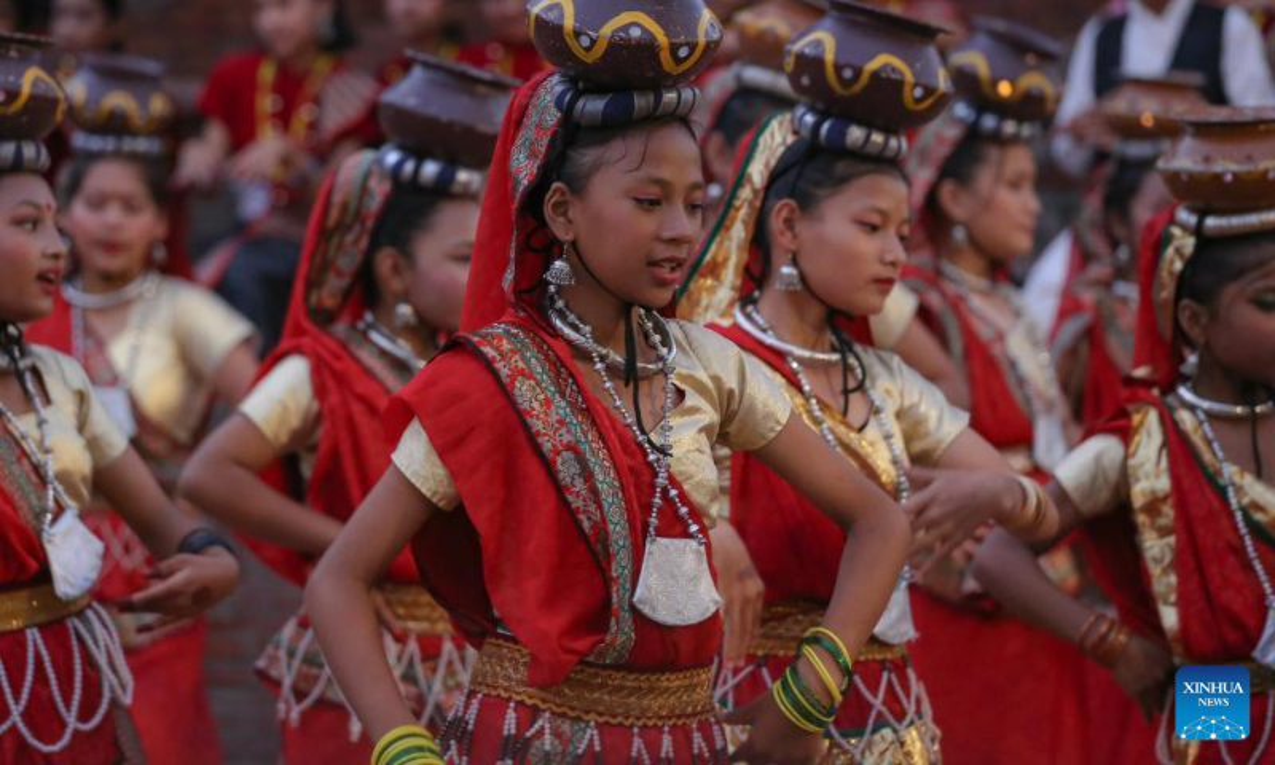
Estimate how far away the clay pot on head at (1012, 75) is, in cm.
1167.2
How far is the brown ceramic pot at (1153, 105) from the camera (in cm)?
1359.4
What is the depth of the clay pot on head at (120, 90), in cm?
1246.1
